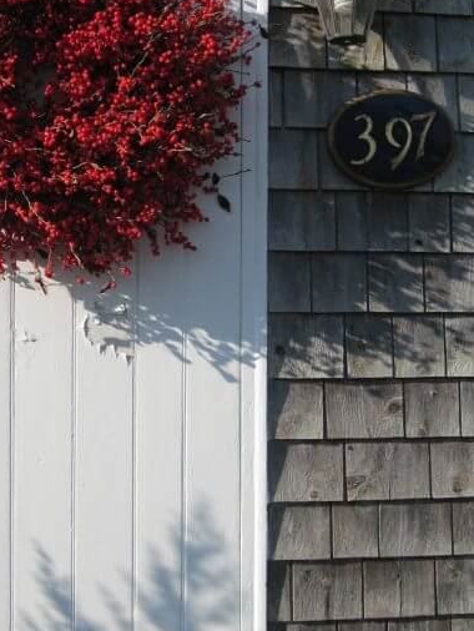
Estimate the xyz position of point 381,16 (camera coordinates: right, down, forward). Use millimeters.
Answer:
(421, -875, 2480)

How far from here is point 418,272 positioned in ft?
8.14

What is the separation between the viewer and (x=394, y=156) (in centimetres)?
243

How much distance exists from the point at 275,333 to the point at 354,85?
0.76m

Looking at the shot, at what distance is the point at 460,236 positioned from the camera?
2.50 meters

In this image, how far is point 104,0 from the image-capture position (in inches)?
84.2

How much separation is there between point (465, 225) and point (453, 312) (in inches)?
10.1

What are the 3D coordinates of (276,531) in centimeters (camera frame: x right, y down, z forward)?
(11, 60, 240)

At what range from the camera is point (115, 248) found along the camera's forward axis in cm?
223

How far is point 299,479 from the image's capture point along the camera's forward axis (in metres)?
2.41

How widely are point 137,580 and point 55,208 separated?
3.39 ft

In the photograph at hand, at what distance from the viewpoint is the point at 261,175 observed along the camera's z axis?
7.88 ft

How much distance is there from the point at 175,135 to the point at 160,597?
125cm

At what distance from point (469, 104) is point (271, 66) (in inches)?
23.5

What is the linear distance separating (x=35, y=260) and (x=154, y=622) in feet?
3.41

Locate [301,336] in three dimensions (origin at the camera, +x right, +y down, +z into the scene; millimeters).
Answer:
(180, 57, 2422)

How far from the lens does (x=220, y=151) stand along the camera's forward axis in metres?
2.26

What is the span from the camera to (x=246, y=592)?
2.39 m
